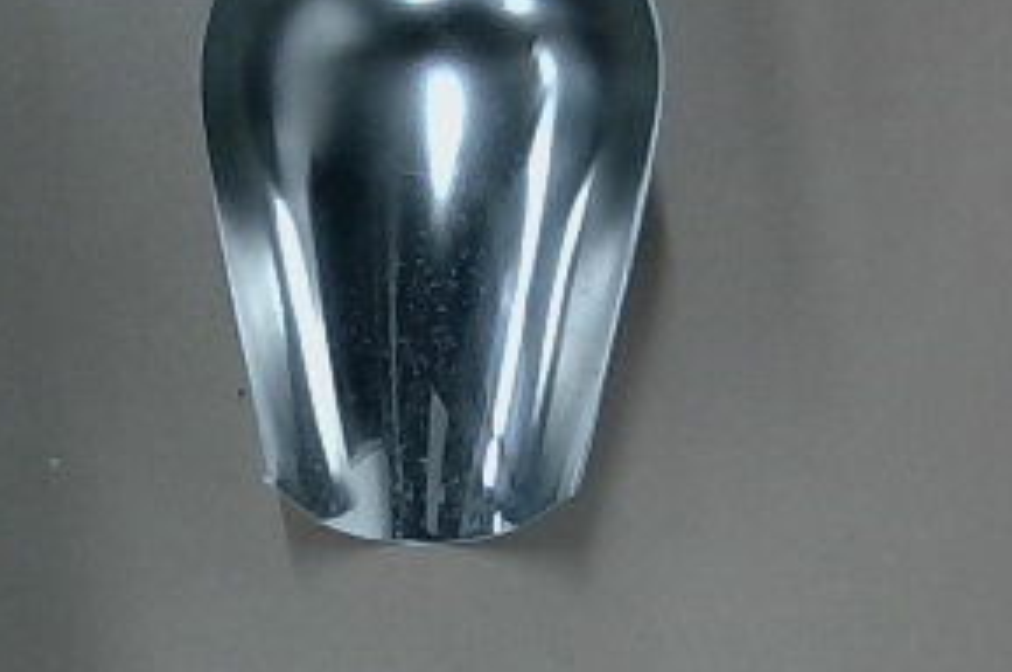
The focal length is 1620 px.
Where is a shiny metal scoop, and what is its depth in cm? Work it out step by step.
Pixel: (432, 54)
Opposite edges: (204, 106), (656, 106)
Size in pixels = 656 − 204 = 452 px
Actual size ≈ 9.4 cm
Distance from the camera = focal length × actual size ÷ size in pixels = 1620 × 9.4 ÷ 452 = 33.7 cm
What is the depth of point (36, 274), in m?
0.372
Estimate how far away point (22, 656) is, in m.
0.371
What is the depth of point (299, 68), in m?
0.333
